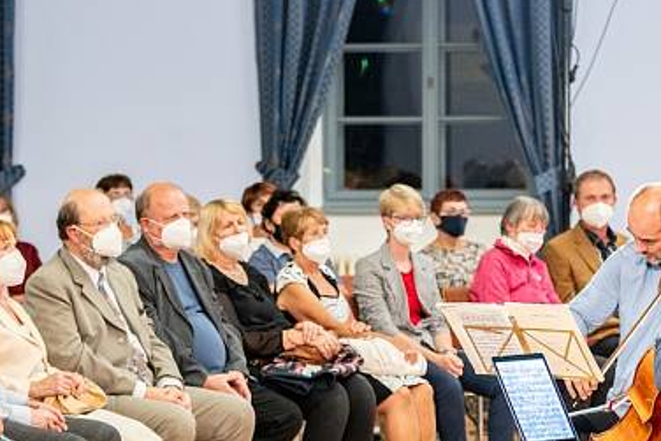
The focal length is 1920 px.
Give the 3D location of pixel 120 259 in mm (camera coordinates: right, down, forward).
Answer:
(-779, 143, 7118)

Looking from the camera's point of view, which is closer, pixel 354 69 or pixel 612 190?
pixel 612 190

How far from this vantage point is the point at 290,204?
8.61 meters

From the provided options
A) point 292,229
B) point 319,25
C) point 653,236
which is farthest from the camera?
point 319,25

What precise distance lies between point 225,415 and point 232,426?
0.15 ft

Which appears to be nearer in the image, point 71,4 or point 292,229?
point 292,229

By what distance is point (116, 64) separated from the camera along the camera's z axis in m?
11.2

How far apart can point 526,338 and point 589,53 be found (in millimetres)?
5591

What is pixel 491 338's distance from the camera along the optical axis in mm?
5839

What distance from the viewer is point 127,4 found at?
11231 millimetres

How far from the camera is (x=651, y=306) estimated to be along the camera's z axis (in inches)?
213

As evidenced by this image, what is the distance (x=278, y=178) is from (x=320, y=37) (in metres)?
0.84

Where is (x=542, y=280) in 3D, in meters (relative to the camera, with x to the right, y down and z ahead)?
(0.92, 0.26, 8.37)

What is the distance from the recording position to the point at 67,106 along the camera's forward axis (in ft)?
36.9

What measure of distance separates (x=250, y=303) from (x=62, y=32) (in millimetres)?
4207

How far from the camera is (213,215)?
7.44 metres

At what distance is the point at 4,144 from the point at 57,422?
548 cm

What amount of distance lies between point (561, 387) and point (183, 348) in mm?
1605

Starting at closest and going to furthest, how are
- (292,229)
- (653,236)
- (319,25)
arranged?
(653,236), (292,229), (319,25)

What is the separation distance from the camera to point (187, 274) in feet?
23.7

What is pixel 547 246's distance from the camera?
345 inches

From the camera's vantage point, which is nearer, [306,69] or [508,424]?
[508,424]

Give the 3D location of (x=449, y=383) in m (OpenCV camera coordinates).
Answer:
(0.49, 0.67, 7.91)
